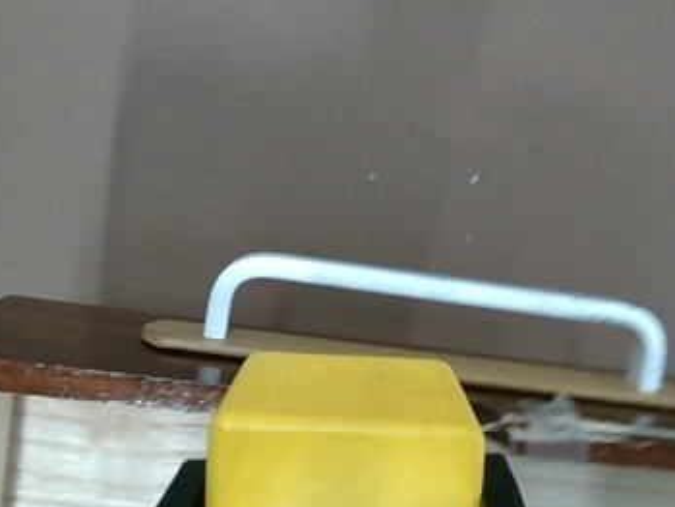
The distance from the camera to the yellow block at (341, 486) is 13.6 centimetres.
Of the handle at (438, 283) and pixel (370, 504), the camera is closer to pixel (370, 504).
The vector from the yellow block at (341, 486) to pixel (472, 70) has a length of 29.0 centimetres.
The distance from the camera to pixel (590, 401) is 25.7 centimetres.
